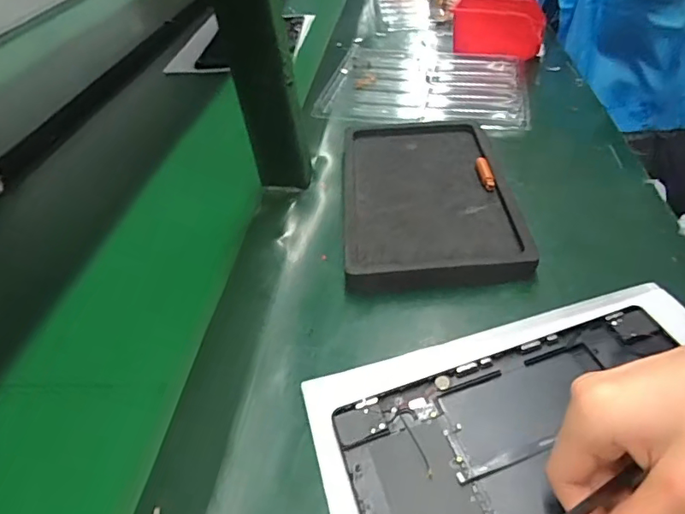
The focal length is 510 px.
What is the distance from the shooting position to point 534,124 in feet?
1.937

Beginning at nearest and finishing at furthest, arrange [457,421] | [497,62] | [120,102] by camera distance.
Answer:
[457,421]
[497,62]
[120,102]

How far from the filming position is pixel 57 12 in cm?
116.5

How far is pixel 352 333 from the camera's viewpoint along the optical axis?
385 millimetres

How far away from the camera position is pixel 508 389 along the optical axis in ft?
1.075

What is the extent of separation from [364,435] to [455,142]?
35.9 centimetres

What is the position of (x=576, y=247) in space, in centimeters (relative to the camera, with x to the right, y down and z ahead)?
(20.4, -0.8, 42.4)

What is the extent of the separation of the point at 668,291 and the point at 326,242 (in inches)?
11.14

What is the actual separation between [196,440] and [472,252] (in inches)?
9.41

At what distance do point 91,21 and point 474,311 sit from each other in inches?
47.06

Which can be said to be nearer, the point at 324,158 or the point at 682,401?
the point at 682,401

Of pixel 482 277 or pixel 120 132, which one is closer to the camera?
pixel 482 277

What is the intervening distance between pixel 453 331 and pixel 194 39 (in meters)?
0.661

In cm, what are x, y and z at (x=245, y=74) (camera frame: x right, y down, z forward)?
(-8.3, -15.9, 45.2)

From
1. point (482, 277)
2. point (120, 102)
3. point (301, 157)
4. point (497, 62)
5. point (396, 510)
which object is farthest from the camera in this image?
point (120, 102)

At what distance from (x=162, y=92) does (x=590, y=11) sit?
0.711 m

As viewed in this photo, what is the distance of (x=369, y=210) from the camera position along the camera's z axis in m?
0.477

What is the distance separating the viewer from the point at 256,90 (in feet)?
1.512

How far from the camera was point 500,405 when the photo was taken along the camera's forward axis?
0.320 meters

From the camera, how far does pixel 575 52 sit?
832mm

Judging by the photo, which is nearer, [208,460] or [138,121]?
[208,460]

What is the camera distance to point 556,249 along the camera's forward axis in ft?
1.390

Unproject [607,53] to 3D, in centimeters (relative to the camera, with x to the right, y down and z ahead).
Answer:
(45.0, -34.6, 80.7)
